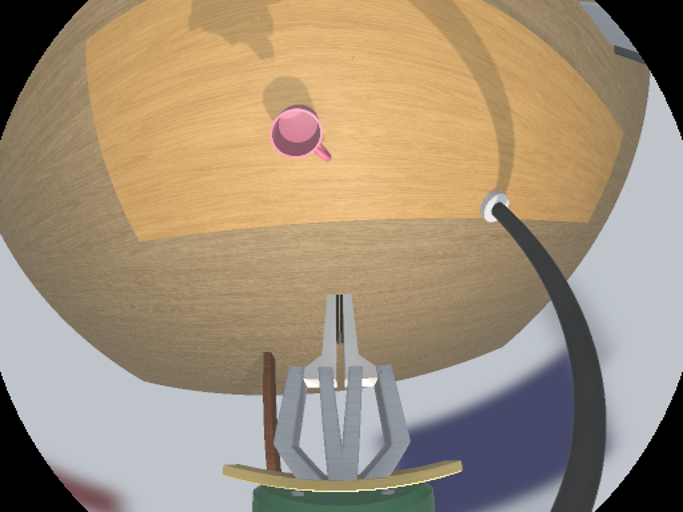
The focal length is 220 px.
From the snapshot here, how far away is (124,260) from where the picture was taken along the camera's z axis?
43.82 inches

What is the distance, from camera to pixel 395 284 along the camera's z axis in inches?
66.39

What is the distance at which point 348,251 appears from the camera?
1.380 metres

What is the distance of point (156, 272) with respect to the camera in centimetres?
124.6

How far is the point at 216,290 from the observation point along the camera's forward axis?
4.757 ft

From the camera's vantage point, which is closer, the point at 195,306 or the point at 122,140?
the point at 122,140

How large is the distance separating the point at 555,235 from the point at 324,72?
2741 mm

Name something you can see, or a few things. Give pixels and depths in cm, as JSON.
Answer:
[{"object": "mug", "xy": [298, 134], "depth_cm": 32.8}]

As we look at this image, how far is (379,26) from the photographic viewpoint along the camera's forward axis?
0.213 m

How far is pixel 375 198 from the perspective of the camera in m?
0.440

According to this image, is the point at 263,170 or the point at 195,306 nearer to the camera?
the point at 263,170

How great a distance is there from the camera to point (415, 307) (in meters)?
1.981

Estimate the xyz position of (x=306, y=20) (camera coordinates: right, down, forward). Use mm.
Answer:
(-53, -351, 198)

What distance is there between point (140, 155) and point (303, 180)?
1.126 ft

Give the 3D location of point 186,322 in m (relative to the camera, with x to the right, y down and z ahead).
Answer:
(-1.455, 0.618, 1.687)

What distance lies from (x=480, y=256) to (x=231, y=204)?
6.106 feet

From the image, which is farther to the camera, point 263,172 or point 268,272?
point 268,272

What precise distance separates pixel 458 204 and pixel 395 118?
0.863 ft
